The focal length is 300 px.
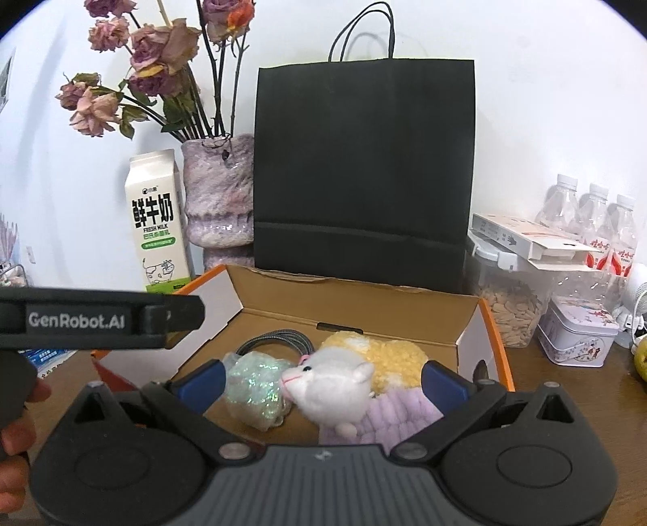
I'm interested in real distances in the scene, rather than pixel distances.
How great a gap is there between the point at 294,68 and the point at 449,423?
13.96 inches

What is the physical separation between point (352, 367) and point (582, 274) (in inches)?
14.35

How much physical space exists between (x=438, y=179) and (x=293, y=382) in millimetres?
228

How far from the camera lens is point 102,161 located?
1.713ft

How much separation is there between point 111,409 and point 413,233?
29.6cm

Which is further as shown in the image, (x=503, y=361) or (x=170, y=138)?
(x=170, y=138)

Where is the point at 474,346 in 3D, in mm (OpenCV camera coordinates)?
(149, 54, 270)

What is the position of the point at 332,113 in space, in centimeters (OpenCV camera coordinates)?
(0.8, -18.8, 27.8)

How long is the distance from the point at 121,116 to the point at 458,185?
1.360ft

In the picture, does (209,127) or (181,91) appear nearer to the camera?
(181,91)

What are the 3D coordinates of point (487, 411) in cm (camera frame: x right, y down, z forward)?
(4.4, 3.3, 6.9)

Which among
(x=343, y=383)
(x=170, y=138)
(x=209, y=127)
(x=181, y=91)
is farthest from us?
(x=170, y=138)

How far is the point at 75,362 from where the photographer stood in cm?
28.1

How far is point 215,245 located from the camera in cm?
36.4

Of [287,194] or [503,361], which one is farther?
[287,194]

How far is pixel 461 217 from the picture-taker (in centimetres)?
27.0

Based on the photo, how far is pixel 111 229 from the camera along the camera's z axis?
1.958ft

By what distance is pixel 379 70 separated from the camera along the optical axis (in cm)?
24.2

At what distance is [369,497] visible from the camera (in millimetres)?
43

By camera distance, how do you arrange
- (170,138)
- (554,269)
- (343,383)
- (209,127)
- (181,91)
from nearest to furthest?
(343,383), (554,269), (181,91), (209,127), (170,138)

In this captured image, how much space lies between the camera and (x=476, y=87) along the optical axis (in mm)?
294

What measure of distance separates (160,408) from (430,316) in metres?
0.298

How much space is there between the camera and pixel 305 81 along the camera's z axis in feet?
0.890
